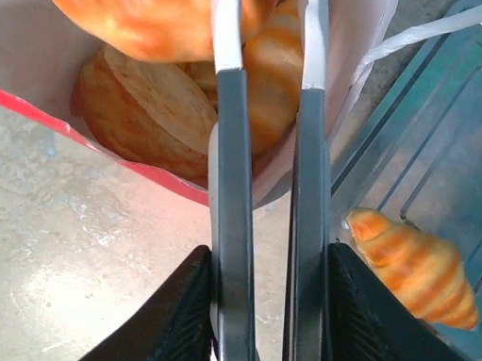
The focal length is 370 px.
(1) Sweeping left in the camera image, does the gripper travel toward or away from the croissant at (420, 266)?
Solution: Away from.
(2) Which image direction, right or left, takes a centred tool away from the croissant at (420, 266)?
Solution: Left.
